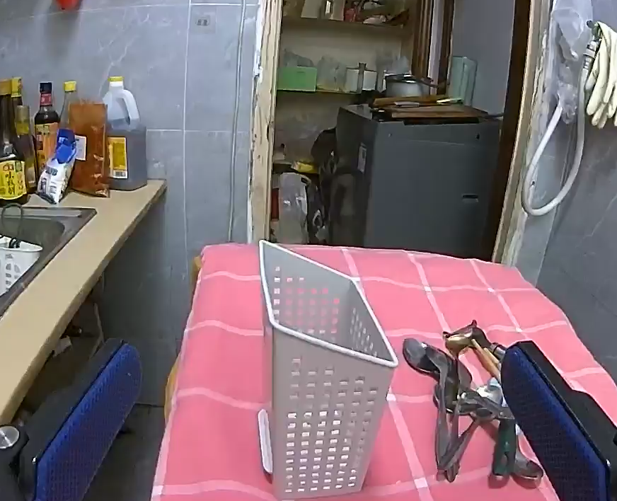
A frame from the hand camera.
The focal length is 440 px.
(1) Please compute the straight-line distance between the point at x=42, y=260 and the point at x=168, y=34.
A: 115.6 cm B: 15.3 cm C: 30.0 cm D: 58.9 cm
Solution: D
(2) From where the camera stands, is the point at x=146, y=376 or the point at x=211, y=39 closer?
A: the point at x=211, y=39 B: the point at x=146, y=376
Solution: A
(3) Need the closer of the point at x=168, y=34 and the point at x=42, y=260 to the camera.
A: the point at x=42, y=260 B: the point at x=168, y=34
Solution: A
(4) Tell me the distance from the viewpoint to the point at x=392, y=168.
A: 282.0 cm B: 141.8 cm
Solution: B
(5) Would the point at x=303, y=498 be more than 10 cm from the camera in this shot?
A: Yes B: No
Solution: A
(6) Check: the point at x=455, y=90 nearer than 120 cm to camera?
A: Yes B: No
Solution: B
